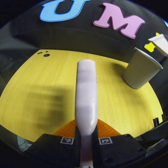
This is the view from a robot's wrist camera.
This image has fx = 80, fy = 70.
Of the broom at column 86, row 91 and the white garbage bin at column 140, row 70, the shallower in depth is the broom.
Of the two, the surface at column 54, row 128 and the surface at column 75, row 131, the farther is the surface at column 54, row 128.
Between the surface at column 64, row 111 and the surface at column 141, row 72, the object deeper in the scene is the surface at column 141, row 72.
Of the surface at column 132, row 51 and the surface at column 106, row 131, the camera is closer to the surface at column 106, row 131.
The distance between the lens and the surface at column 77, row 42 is 49 centimetres.
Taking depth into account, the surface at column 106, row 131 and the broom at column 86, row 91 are 8 centimetres apart.
